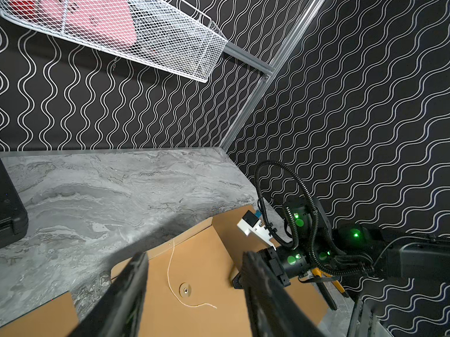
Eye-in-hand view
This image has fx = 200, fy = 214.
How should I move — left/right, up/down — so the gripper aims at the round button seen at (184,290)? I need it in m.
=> left 0.025, down 0.329
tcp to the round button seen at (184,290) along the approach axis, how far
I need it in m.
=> 0.177
